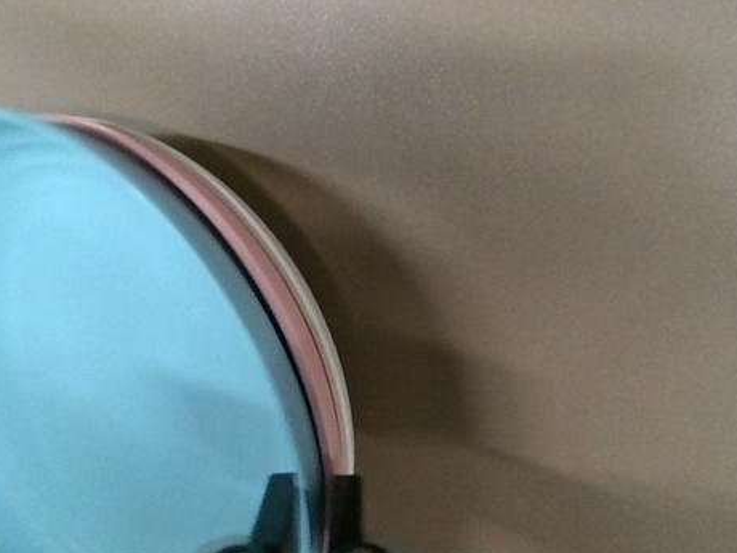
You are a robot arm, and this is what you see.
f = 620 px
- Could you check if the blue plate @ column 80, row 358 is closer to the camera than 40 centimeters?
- yes
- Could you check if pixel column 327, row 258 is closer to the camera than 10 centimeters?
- no
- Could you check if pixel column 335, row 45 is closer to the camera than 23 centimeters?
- yes
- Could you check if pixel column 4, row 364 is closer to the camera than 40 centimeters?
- yes
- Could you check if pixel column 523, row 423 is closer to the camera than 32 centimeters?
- yes
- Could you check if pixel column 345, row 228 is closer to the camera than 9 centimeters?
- no
